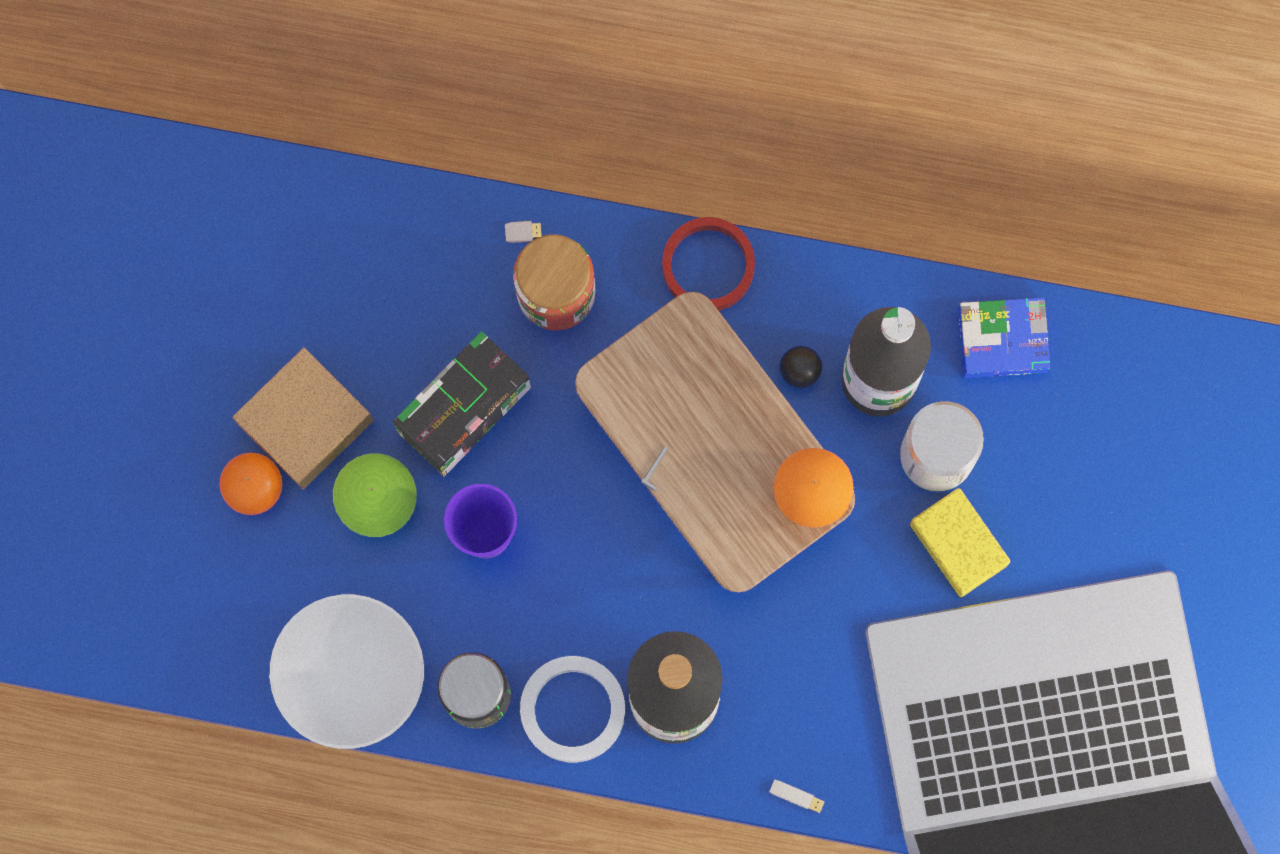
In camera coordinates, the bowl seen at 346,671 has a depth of 11.6 ft.
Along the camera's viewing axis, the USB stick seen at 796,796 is 11.5 ft out.
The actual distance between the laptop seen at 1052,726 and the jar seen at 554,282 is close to 2.2 ft.
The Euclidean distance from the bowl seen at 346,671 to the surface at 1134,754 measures 2.6 ft.
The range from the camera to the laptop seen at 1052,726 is 11.5 ft.
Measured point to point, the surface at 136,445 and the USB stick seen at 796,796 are 2.4 ft apart.
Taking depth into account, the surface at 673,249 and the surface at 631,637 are 1.3 ft apart.
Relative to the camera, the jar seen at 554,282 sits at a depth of 11.4 ft.
